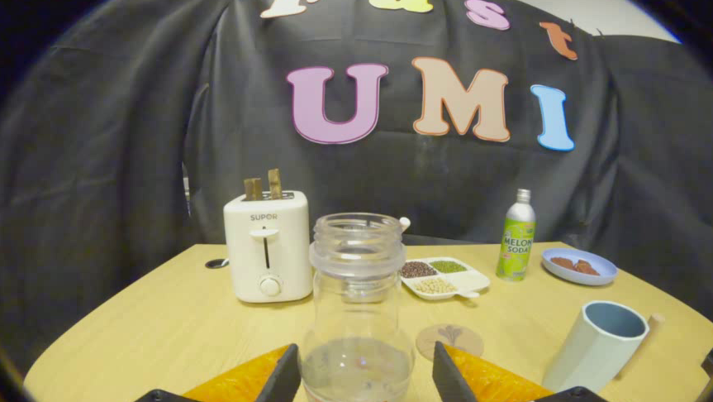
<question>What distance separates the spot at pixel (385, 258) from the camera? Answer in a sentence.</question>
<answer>It's roughly 3.8 in from the lens.</answer>
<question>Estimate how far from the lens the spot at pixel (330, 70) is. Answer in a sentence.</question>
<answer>I'd say 30.1 in.</answer>
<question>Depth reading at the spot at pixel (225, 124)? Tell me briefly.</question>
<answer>Around 28.8 in.</answer>
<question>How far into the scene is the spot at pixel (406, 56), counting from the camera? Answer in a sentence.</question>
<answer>I'd estimate 30.2 in.</answer>
